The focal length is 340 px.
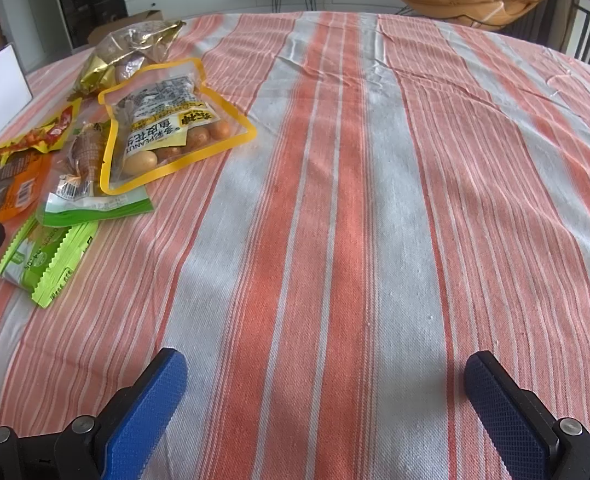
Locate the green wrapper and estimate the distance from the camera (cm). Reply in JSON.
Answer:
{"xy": [47, 262], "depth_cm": 13.9}

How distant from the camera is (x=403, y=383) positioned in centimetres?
10.2

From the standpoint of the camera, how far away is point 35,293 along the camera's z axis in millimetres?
127

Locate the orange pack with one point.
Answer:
[9, 191]

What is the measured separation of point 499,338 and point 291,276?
85mm

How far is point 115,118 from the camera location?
0.649 ft

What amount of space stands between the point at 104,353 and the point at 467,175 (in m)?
0.20

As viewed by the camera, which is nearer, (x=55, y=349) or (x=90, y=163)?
(x=55, y=349)

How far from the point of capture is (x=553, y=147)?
18.2 centimetres

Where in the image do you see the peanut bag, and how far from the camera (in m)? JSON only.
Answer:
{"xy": [167, 125], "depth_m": 0.185}

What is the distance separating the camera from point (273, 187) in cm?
16.7

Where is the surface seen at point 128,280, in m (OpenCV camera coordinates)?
(-0.075, 0.017, 0.138)

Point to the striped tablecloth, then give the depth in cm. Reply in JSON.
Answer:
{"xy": [435, 169], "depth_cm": 16.9}

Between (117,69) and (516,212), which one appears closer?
(516,212)

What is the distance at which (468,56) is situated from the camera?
0.29 meters

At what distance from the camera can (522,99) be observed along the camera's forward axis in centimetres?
22.9

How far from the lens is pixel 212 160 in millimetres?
186

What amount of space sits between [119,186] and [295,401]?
0.15 metres

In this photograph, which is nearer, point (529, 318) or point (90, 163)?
point (529, 318)

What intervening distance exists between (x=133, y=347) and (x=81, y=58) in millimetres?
572

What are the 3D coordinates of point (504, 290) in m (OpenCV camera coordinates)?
(0.087, 0.020, 0.119)
